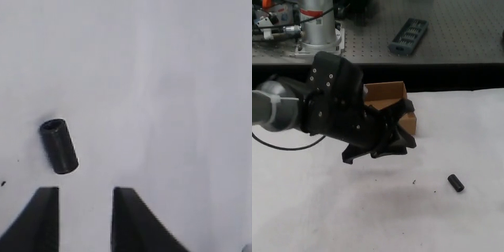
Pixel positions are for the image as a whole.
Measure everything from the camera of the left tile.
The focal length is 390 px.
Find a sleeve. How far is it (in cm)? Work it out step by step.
Pixel: (59, 146)
Edge pixels: (49, 119), (67, 173)
Apparent size = √((67 − 49)² + (173 − 119)²) = 57 px
True size ≈ 3.6 cm
Distance = focal length × true size / apparent size = 390 × 3.6 / 57 = 24.6 cm
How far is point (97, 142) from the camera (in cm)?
29.3
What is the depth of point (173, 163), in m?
0.396
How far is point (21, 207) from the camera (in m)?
0.238
